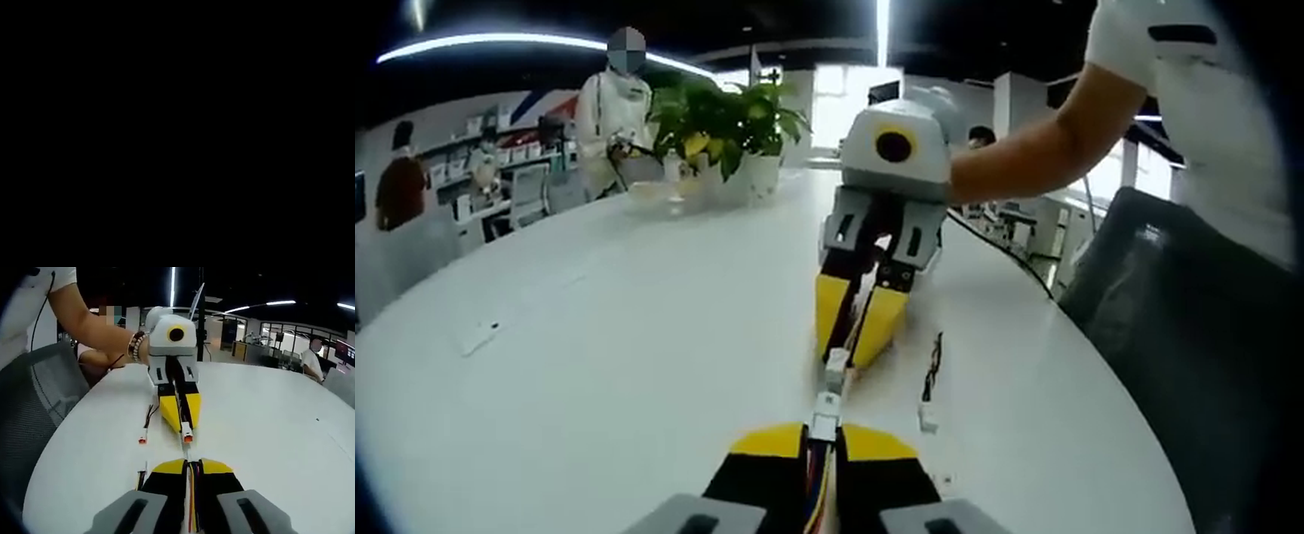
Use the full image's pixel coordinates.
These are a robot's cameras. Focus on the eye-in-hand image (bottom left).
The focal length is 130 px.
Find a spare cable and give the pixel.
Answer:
(146, 427)

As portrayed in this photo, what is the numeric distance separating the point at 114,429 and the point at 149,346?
145 millimetres

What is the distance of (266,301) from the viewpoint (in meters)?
3.114

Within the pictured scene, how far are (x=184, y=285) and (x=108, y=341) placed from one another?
4885 millimetres

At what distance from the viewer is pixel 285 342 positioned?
411.1cm

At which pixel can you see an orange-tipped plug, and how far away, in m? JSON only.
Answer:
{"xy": [187, 435], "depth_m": 0.154}

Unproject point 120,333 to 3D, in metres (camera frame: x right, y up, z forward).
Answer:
(-0.139, 0.158, 0.270)

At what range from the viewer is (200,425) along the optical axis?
0.214 metres

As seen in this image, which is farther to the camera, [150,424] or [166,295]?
[166,295]

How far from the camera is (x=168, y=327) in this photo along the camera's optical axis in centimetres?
17.8

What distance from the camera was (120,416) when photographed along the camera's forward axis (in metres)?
0.231

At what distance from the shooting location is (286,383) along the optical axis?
42.9 centimetres

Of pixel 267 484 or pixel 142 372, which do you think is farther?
pixel 142 372

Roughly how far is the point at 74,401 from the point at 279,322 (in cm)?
711.7

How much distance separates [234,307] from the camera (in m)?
4.554

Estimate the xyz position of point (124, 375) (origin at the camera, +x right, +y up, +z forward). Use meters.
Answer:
(-0.182, 0.083, 0.431)

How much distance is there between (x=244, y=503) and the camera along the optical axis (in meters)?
0.045

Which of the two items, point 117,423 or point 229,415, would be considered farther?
point 229,415

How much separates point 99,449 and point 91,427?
6.2cm
